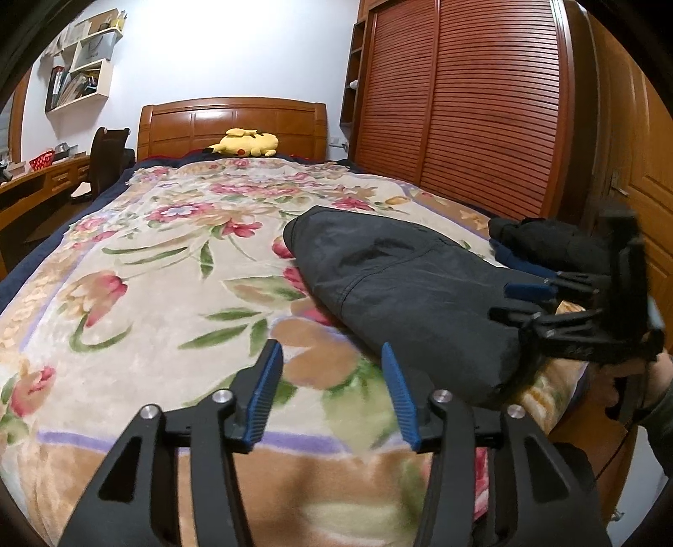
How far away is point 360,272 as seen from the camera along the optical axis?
289 millimetres

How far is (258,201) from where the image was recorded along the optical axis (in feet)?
2.459

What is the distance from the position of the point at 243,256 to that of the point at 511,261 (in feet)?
1.851

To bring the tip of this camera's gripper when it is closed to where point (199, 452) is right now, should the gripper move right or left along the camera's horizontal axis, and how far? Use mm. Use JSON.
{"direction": "left", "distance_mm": 33}

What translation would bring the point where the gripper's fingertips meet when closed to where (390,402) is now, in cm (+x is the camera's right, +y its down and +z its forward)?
(4.7, 6.7, 6.4)

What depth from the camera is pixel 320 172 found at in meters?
1.391

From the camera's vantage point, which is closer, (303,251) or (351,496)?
(351,496)

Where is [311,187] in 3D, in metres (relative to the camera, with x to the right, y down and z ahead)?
(-0.095, -0.375, 1.010)

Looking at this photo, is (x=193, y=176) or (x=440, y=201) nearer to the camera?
(x=440, y=201)

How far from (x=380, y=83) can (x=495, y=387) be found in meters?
1.782

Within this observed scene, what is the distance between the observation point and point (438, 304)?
0.773 ft

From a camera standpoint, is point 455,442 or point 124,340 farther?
point 124,340

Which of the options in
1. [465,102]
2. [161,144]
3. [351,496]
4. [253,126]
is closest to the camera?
[351,496]

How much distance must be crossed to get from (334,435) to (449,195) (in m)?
1.131

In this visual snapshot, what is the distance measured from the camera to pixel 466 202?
96.1 centimetres

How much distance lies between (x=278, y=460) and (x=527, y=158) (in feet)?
3.424

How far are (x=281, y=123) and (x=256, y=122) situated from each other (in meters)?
0.195

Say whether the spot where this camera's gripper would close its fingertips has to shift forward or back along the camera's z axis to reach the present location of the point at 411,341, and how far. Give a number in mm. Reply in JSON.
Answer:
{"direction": "forward", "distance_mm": 81}

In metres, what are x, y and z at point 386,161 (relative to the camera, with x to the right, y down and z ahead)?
(0.310, -0.704, 1.412)

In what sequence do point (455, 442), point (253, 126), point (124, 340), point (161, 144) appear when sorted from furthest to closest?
1. point (253, 126)
2. point (161, 144)
3. point (124, 340)
4. point (455, 442)

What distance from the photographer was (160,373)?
0.193 meters

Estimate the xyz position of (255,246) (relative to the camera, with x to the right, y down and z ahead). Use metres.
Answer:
(-0.147, -0.063, 0.468)

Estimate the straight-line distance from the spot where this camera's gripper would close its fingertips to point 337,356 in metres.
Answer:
0.122

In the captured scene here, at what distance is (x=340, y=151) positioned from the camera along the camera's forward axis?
2.074m

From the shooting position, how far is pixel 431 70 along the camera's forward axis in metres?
0.895

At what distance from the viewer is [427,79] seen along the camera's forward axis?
3.143 feet

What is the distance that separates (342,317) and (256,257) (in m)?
0.228
